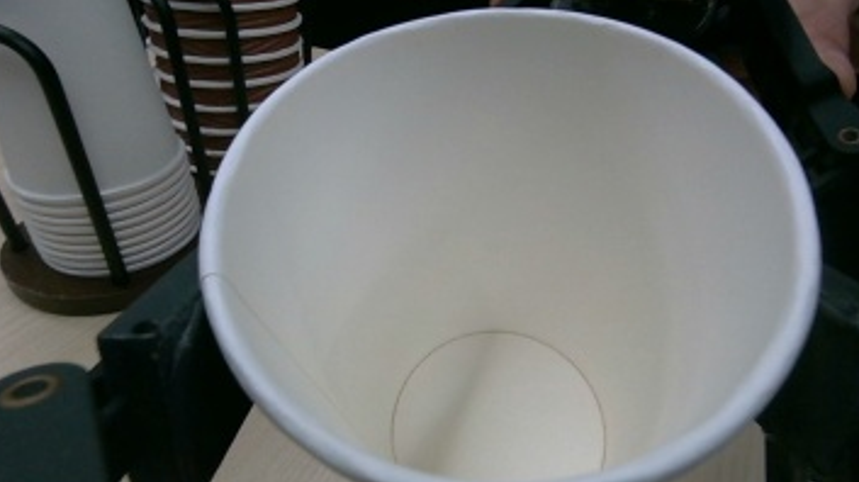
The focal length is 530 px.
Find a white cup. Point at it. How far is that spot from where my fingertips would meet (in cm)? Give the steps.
Where the fingertips would meet: pixel (487, 247), depth ≈ 11.4 cm
White cup: pixel (509, 242), depth ≈ 12.8 cm
Ahead = object depth - fingertip depth = 12.8 - 11.4 = 1.4 cm
Right of the fingertips ≈ 0.7 cm
Down from the fingertips ≈ 0.0 cm
Straight-line distance = √(ahead² + right² + down²) = √(1.4² + 0.7² + 0.0²) = 1.6 cm
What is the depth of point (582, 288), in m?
0.124
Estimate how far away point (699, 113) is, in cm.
8.1
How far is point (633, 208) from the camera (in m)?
0.099
